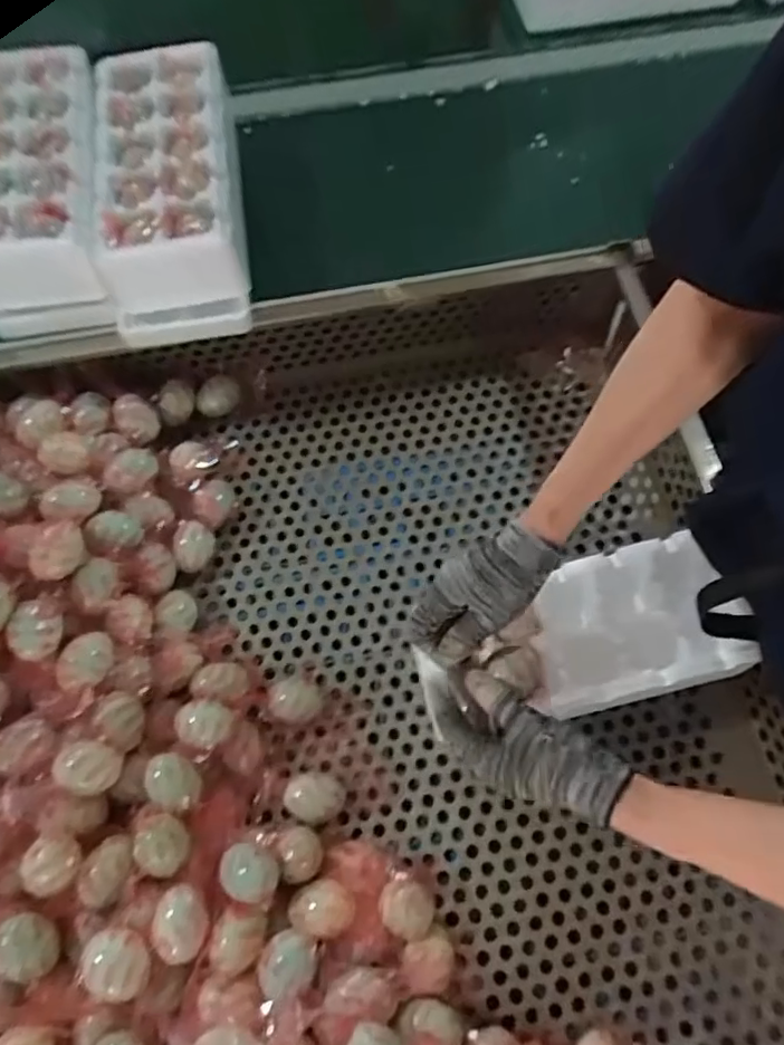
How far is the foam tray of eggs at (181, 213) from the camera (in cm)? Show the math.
Endpoints: (150, 49), (181, 343)
True size: about 31.8 cm
Apparent size = sqrt((181 - 150)^2 + (343 - 49)^2) = 296 px
Focal length: about 620 px
Distance from the camera = focal length * true size / apparent size = 620 * 31.8 / 296 = 66.6 cm
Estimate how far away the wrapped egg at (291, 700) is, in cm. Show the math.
Endpoints: (266, 700), (323, 700)
True size: about 5.9 cm
Apparent size = 323 - 266 = 57 px
Distance from the camera = focal length * true size / apparent size = 620 * 5.9 / 57 = 64.2 cm
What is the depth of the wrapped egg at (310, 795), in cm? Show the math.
Endpoints: (282, 798), (345, 798)
True size: about 6.3 cm
Apparent size = 345 - 282 = 63 px
Distance from the camera = focal length * true size / apparent size = 620 * 6.3 / 63 = 62.0 cm
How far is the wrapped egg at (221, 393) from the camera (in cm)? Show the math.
Endpoints: (195, 396), (241, 396)
True size: about 5.8 cm
Apparent size = 241 - 195 = 46 px
Distance from the camera = focal length * true size / apparent size = 620 * 5.8 / 46 = 78.2 cm
